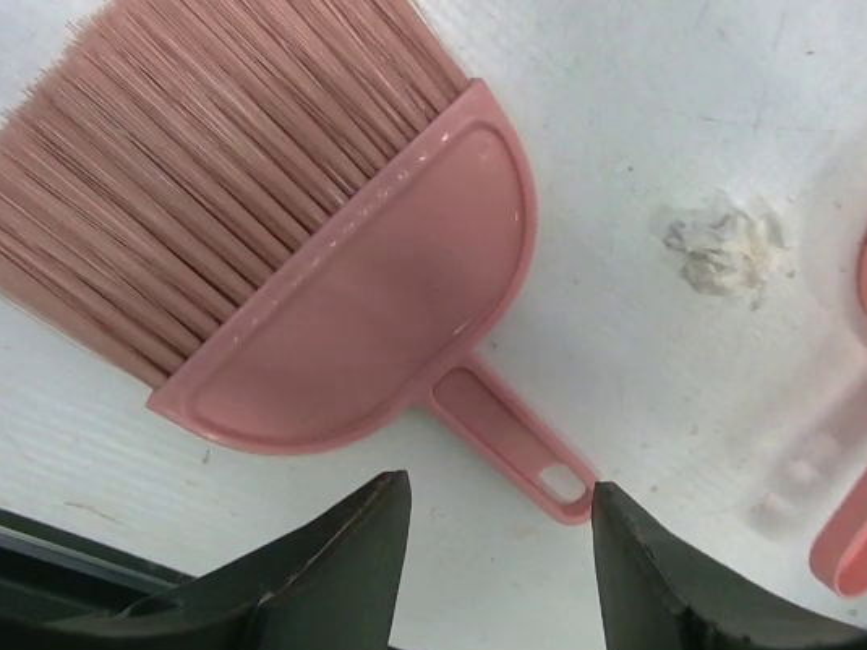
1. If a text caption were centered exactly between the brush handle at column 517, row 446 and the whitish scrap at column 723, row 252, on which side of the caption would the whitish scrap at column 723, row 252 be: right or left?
right
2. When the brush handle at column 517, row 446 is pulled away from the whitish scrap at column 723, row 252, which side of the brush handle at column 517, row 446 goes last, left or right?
right
